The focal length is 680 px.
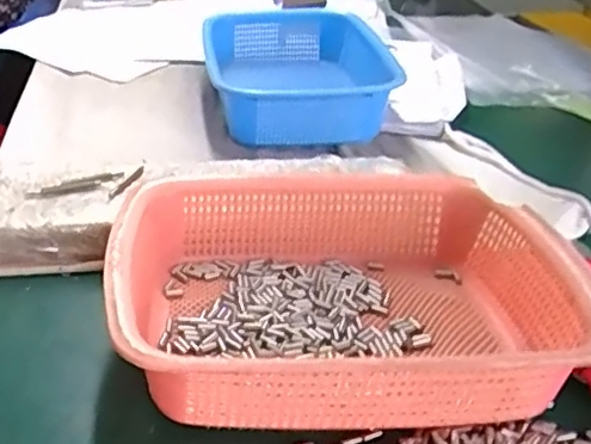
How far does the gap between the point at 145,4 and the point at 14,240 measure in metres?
0.787

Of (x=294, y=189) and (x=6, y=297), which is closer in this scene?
(x=6, y=297)

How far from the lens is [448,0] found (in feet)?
4.483

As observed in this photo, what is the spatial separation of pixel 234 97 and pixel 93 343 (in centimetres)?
34.0

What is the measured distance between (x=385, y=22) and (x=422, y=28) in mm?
64

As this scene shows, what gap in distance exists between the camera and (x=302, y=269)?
1.749 feet

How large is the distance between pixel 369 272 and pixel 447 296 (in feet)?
0.201

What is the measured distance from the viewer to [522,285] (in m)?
0.495

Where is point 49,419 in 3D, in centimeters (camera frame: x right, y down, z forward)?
(-14.8, 11.9, 39.1)

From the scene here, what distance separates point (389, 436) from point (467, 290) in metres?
0.164

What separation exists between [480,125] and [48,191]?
606mm

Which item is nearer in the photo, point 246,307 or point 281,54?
point 246,307

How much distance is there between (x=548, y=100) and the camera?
0.945m

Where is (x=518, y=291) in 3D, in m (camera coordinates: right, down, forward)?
(0.153, 0.049, 0.499)

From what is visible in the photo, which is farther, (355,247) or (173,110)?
(173,110)

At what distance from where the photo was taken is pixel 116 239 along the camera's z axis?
1.404 feet

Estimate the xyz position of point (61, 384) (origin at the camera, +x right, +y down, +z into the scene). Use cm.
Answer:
(-14.8, 10.4, 41.3)

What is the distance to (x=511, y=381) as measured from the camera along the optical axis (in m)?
0.387

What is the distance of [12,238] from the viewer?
49.0 cm

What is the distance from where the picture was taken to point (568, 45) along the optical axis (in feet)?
3.715

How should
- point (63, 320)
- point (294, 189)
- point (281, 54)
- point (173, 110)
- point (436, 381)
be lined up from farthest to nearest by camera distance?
point (281, 54), point (173, 110), point (294, 189), point (63, 320), point (436, 381)

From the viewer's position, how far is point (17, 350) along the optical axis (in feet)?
1.432

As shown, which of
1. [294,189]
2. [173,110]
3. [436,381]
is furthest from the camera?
[173,110]
